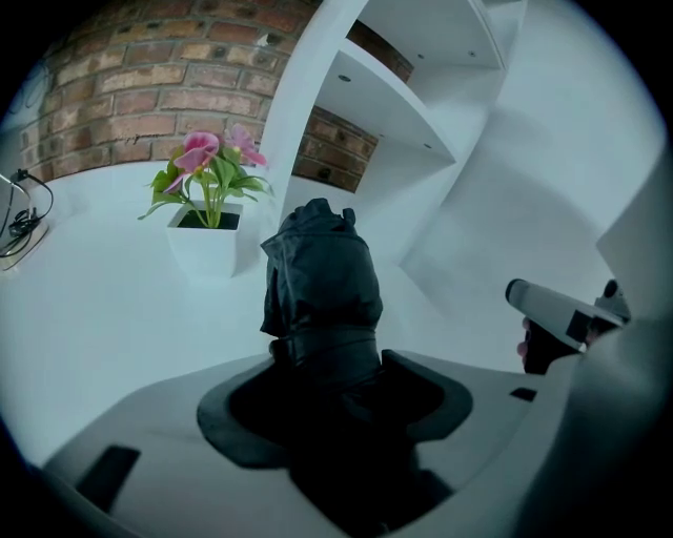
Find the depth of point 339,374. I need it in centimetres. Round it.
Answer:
8 centimetres
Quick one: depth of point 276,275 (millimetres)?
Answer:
97 millimetres
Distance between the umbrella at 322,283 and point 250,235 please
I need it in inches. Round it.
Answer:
5 inches
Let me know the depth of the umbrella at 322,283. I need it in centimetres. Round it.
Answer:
9 centimetres
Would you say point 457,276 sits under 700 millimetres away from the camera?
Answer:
yes
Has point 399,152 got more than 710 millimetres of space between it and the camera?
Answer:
no
